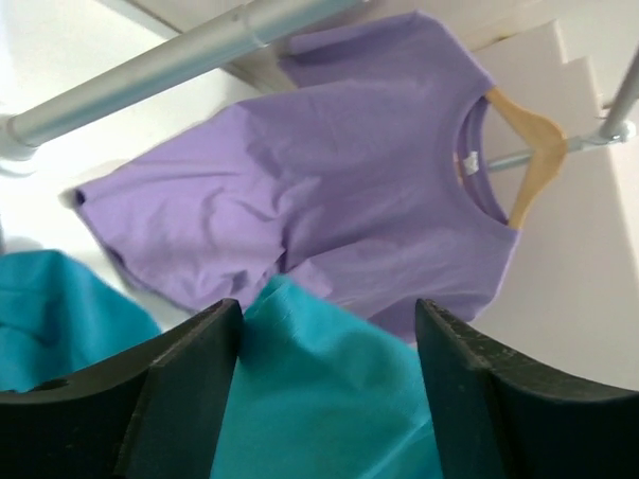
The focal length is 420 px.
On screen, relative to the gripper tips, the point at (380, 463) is lower.
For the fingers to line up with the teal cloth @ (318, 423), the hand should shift 3 mm left.
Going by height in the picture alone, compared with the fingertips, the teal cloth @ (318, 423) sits lower.
